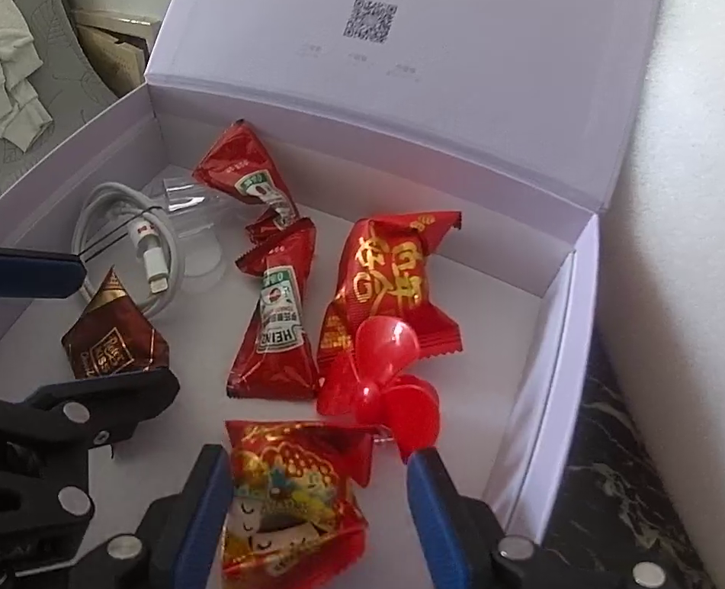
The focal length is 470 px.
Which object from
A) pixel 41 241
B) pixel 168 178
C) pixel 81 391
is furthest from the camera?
pixel 168 178

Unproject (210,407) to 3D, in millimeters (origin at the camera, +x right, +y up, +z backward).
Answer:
(-55, -41, -162)

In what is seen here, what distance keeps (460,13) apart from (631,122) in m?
0.078

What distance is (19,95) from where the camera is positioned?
59.1 centimetres

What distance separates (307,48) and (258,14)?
3.3 centimetres

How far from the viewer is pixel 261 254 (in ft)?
0.614

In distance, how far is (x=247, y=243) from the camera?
209mm

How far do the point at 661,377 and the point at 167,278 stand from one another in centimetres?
19.5

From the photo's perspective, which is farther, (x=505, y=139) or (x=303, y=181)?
(x=303, y=181)

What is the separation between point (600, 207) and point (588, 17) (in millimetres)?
78

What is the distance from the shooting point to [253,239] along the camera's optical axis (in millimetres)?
191

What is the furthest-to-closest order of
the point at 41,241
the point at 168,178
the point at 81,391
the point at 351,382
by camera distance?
the point at 168,178, the point at 41,241, the point at 351,382, the point at 81,391

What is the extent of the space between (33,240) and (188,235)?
0.246ft

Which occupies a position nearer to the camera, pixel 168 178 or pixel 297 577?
pixel 297 577

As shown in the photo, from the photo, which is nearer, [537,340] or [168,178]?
[537,340]

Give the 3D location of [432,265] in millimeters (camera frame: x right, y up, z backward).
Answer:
(31, 13, -209)

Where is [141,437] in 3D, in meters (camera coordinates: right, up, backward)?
(-0.080, -0.052, -0.152)

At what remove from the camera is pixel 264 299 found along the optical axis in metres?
0.176

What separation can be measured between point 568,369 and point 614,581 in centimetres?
7.0

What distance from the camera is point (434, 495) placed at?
9.3cm

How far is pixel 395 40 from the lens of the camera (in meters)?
0.170

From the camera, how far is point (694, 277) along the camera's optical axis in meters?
0.136

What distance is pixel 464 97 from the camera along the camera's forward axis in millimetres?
167
